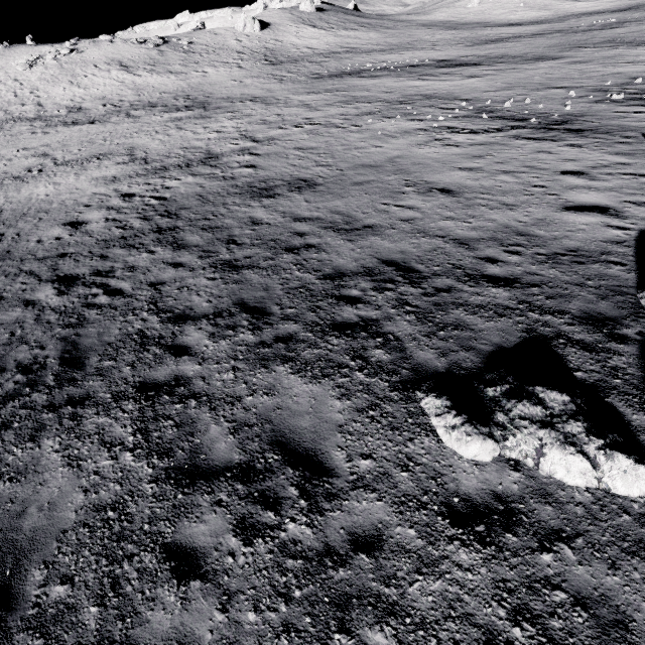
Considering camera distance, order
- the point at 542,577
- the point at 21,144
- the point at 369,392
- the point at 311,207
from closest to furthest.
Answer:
the point at 542,577, the point at 369,392, the point at 311,207, the point at 21,144

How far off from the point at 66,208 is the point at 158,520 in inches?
678

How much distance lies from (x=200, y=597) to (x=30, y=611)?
2.00 m

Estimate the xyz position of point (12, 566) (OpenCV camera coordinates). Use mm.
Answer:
(-4005, 3159, 4168)

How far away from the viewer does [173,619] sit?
12.0ft

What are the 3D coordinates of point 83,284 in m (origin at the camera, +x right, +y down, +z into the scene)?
(-7.25, -1.15, 9.77)

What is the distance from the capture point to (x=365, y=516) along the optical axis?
4.29 m

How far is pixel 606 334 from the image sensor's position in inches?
250

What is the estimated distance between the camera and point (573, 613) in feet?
11.0

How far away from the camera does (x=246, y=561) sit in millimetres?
4051

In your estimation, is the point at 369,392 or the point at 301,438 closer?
the point at 301,438

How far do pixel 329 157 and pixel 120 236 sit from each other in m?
10.6

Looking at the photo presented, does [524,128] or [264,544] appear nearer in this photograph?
[264,544]

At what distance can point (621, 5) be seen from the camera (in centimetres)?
6356

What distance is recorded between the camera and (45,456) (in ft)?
17.6

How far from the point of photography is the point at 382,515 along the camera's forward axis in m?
4.27

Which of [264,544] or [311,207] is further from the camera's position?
[311,207]

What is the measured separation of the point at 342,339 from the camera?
6926 millimetres

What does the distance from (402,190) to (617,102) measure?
16672mm

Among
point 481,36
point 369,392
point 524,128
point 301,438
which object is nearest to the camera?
point 301,438

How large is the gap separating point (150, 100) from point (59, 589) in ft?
138

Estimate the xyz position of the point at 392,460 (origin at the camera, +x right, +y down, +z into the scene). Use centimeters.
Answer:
(105, 205, 481)

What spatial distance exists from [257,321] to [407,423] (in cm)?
412
